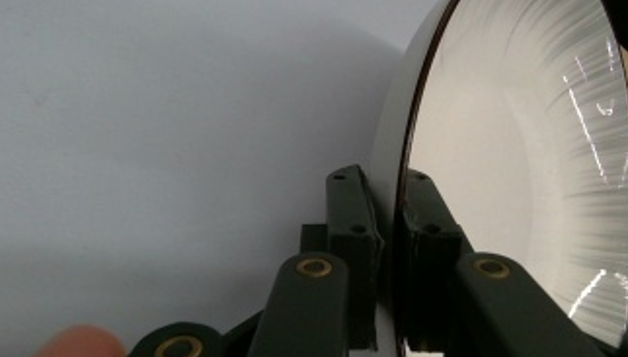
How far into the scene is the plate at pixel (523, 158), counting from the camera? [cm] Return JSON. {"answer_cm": 18.9}
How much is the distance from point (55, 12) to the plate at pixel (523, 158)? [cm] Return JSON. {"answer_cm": 18.1}
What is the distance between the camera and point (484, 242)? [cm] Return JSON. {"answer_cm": 17.7}
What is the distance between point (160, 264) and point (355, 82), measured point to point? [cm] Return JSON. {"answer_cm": 9.8}
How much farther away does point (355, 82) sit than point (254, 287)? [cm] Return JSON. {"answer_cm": 3.6}
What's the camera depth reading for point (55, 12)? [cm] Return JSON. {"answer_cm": 11.1}
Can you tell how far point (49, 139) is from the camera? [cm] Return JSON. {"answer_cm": 10.5}
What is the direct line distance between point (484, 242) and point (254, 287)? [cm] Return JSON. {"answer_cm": 10.3}
